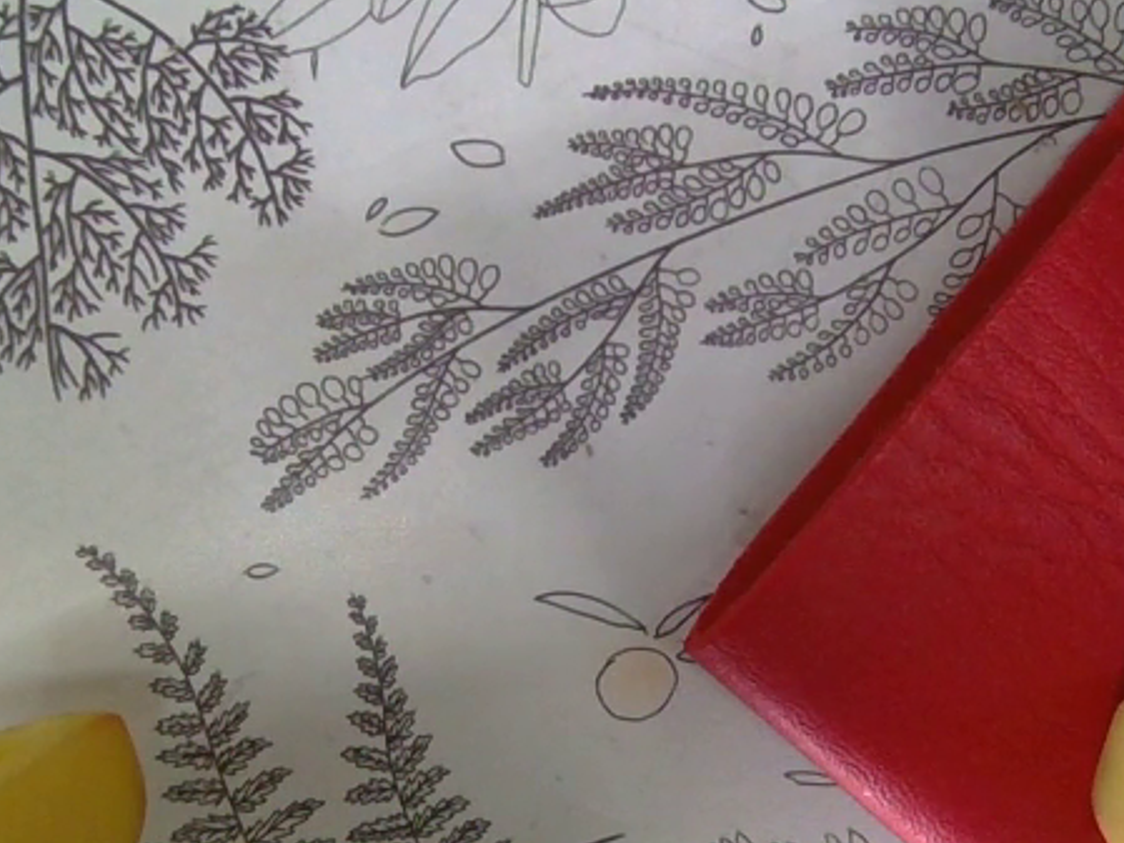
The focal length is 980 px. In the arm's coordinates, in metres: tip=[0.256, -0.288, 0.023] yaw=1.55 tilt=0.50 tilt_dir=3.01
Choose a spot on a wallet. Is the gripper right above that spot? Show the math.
Wallet: at (1115, 489)
Spot straight below the gripper: (617, 726)
Error right in the picture ~ 0.045 m
Error up in the picture ~ 0.025 m
Picture right, in the arm's axes = (cos(yaw), sin(yaw)) = (cos(1.55), sin(1.55)) = (0.021, 1.000)
Picture up, in the arm's axes = (-sin(yaw), cos(yaw)) = (-1.000, 0.021)
Move = error right * picture right + error up * picture up = 0.045 * (0.021, 1.000) + 0.025 * (-1.000, 0.021) = (-0.024, 0.046) m
Target = tip + move = (0.256, -0.288) + (-0.024, 0.046) = (0.232, -0.242) m
Distance to move = sqrt((-0.024)**2 + 0.046**2) = 0.052 m
Lined up (within 0.02 m)? 0.052 >= 0.02, so no
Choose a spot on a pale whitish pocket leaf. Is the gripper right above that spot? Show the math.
Pale whitish pocket leaf: at (471, 1)
Spot straight below the gripper: (617, 726)
Error right in the picture ~ -0.015 m
Error up in the picture ~ 0.077 m
Picture right, in the arm's axes = (cos(yaw), sin(yaw)) = (cos(1.55), sin(1.55)) = (0.021, 1.000)
Picture up, in the arm's axes = (-sin(yaw), cos(yaw)) = (-1.000, 0.021)
Move = error right * picture right + error up * picture up = -0.015 * (0.021, 1.000) + 0.077 * (-1.000, 0.021) = (-0.077, -0.013) m
Target = tip + move = (0.256, -0.288) + (-0.077, -0.013) = (0.179, -0.301) m
Distance to move = sqrt((-0.077)**2 + (-0.013)**2) = 0.078 m
Lined up (within 0.02 m)? 0.078 >= 0.02, so no
